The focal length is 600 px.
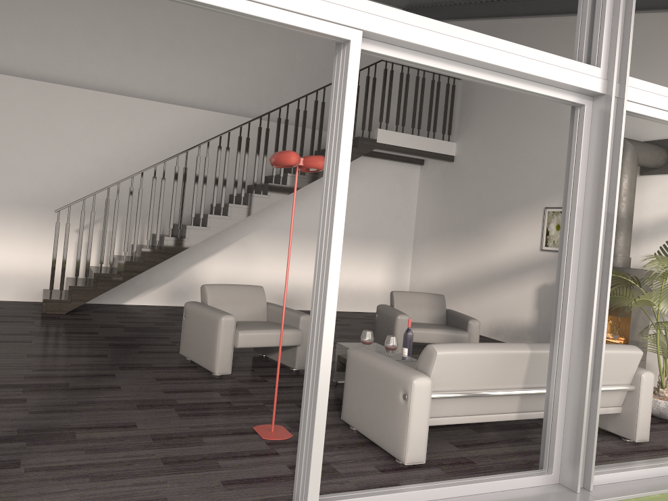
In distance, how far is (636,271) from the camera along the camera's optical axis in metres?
6.03

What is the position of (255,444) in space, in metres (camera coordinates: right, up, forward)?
(-0.47, -1.17, 3.65)

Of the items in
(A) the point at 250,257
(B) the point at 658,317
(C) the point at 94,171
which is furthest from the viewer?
(A) the point at 250,257

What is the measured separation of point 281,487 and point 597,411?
5.82 feet

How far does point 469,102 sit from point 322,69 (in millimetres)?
2882

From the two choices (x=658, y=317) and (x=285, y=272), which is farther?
(x=285, y=272)

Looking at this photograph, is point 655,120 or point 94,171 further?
point 94,171

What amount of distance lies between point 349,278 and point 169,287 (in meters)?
3.02

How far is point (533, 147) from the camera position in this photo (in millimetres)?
8280

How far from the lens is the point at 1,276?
8014mm

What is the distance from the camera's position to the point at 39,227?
8174 mm

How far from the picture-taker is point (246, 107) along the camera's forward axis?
33.9 ft

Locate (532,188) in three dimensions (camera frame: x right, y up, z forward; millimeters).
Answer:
(2747, 856, 8255)

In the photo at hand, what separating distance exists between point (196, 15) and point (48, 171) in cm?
369

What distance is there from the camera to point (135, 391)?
177 inches

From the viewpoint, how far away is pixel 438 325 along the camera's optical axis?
6662 millimetres

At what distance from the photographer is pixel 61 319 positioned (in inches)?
279

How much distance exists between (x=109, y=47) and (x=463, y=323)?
6934 millimetres

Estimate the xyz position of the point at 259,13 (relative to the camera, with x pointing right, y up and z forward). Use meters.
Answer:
(-0.31, 0.97, 2.42)

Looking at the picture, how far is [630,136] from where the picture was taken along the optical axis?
691cm

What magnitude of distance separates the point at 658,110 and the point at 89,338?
5457 mm

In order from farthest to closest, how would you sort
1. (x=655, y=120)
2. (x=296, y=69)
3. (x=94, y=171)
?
(x=296, y=69)
(x=94, y=171)
(x=655, y=120)

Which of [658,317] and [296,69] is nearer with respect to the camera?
[658,317]
